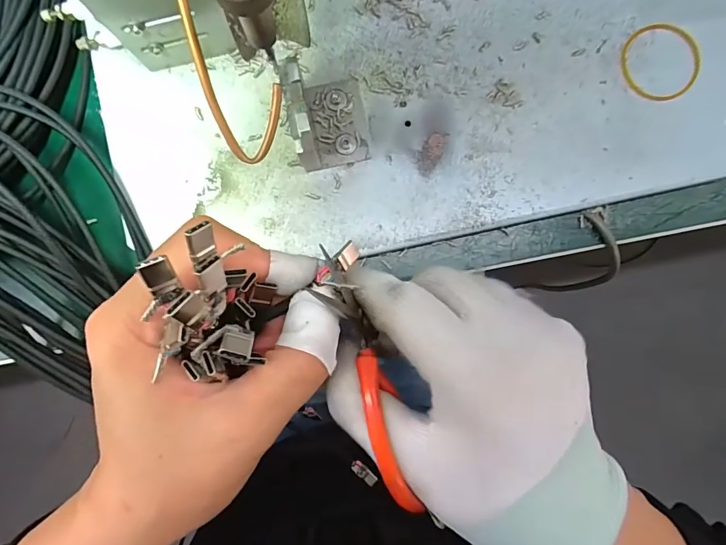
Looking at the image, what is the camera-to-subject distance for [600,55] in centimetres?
26.2

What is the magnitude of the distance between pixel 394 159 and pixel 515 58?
9.6 cm

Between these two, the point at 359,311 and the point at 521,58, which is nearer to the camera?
the point at 359,311

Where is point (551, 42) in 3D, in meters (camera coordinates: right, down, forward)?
(0.114, -0.140, 0.262)

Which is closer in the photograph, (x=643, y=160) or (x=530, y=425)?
(x=530, y=425)

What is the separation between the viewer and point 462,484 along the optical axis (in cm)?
14.7

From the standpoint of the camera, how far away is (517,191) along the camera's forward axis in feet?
0.85

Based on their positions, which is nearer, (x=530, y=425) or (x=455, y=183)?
(x=530, y=425)

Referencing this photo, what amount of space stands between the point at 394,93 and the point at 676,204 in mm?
189

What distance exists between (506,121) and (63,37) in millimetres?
271

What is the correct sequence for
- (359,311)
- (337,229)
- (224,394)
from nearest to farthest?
(224,394) < (359,311) < (337,229)

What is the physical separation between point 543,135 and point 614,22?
3.26 inches

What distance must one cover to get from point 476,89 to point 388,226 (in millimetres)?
99

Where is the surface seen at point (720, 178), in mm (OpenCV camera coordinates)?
(215, -57, 260)

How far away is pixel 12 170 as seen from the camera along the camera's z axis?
0.26m

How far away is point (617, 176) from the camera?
0.26 meters

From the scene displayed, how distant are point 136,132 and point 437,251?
19.8 cm

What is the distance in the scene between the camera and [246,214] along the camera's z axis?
0.847ft

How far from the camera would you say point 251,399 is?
14.1 centimetres

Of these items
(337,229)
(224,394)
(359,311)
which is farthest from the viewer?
(337,229)

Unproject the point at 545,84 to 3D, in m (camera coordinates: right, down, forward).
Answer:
(0.111, -0.114, 0.261)

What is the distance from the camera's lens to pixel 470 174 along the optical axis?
0.850 ft

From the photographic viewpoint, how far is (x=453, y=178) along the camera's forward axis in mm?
259
